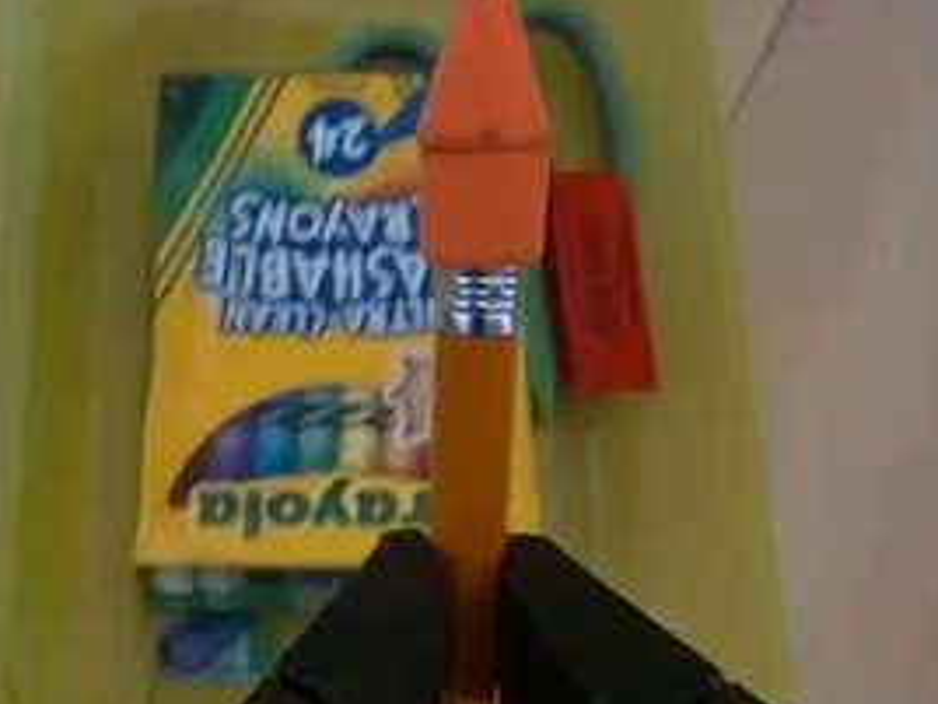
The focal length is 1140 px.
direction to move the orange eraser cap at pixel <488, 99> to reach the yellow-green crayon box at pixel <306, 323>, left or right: left
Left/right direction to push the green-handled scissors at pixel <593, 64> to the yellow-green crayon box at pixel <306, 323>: left.
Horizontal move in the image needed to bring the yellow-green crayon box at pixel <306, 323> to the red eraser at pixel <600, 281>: right.
